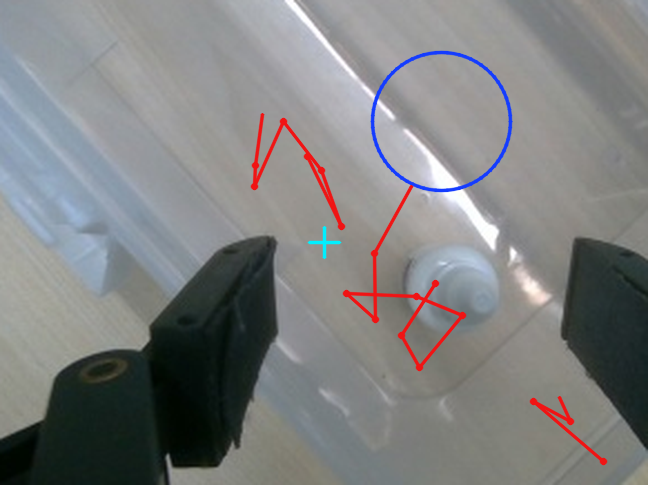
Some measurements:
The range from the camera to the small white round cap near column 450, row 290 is 173 millimeters.
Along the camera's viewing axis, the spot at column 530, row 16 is 210 millimeters out.
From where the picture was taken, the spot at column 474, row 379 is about 213 millimeters away.
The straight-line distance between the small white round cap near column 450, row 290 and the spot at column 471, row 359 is 58 millimeters.
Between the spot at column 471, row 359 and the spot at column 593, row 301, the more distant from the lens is the spot at column 471, row 359.
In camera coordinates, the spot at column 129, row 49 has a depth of 218 millimeters.
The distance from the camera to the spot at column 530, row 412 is 212 millimeters.
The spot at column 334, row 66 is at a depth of 214 millimeters.
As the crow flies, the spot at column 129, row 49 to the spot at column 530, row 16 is 179 millimeters.
